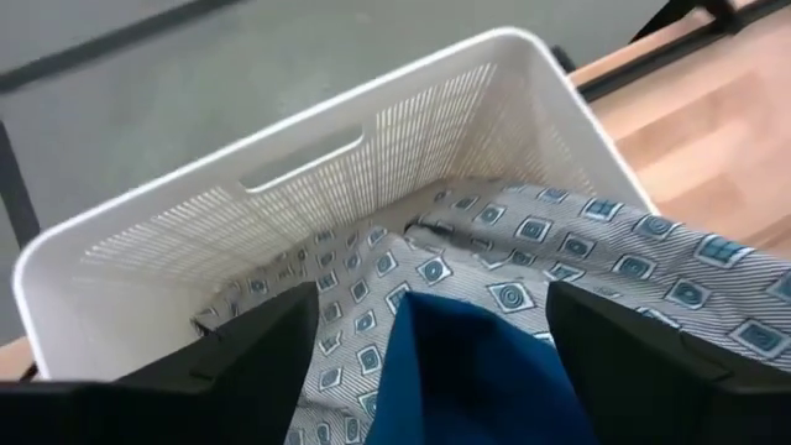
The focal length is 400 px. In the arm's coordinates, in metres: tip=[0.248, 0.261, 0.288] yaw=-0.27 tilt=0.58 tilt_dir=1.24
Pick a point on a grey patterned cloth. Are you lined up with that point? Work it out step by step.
Grey patterned cloth: pixel (519, 247)
Where the gripper would land: (400, 312)
Offset right in the picture: about 0.073 m
Offset up in the picture: about 0.039 m
Picture right, in the arm's axes = (cos(yaw), sin(yaw)) = (cos(-0.27), sin(-0.27)) = (0.964, -0.267)
Picture up, in the arm's axes = (-sin(yaw), cos(yaw)) = (0.267, 0.964)
Move = offset right * picture right + offset up * picture up = 0.073 * (0.964, -0.267) + 0.039 * (0.267, 0.964) = (0.081, 0.018) m
Goal = tip + move = (0.248, 0.261) + (0.081, 0.018) = (0.329, 0.279) m
Distance to move = sqrt(0.081^2 + 0.018^2) = 0.083 m
Lined up (within 0.02 m)? 0.083 >= 0.02, so no
